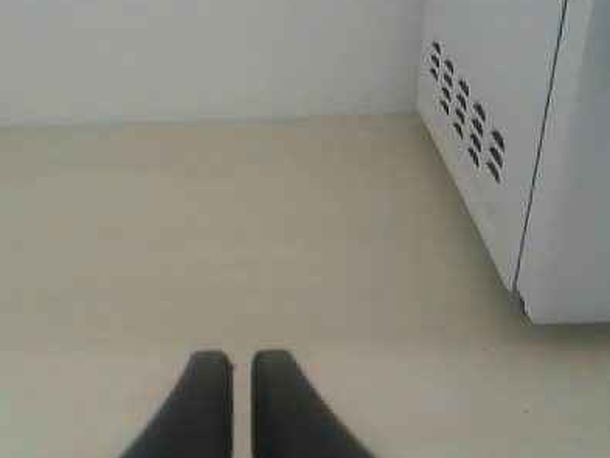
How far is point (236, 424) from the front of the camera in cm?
9.7

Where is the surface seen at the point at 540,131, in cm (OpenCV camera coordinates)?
(11.2, -4.7, 37.7)

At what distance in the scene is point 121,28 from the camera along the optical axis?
1.983 ft

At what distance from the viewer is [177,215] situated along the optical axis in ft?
1.756

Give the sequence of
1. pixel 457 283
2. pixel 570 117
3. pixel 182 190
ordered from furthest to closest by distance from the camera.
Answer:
pixel 182 190, pixel 457 283, pixel 570 117

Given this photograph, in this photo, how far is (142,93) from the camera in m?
0.637

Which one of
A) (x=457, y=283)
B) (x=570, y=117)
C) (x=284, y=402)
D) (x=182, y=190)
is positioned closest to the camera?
(x=284, y=402)

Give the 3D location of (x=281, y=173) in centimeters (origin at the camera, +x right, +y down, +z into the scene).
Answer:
(-1.8, -4.3, 58.8)

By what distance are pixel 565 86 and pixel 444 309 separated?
148mm

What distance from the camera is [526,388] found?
38.4 cm

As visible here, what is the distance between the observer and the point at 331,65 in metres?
0.634

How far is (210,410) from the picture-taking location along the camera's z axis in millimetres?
91

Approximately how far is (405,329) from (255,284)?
0.315ft

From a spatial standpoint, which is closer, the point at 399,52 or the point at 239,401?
the point at 239,401

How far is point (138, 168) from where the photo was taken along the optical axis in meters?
0.595

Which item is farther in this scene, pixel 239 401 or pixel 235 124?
pixel 235 124

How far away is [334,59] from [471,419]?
35.3 centimetres

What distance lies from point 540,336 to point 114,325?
0.768ft

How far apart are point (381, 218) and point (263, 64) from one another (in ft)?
0.605

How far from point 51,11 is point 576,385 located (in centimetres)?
46.2

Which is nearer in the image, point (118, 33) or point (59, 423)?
point (59, 423)

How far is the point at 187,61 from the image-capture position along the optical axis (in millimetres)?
623

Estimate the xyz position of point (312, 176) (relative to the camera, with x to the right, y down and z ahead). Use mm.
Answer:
(6, -40, 582)
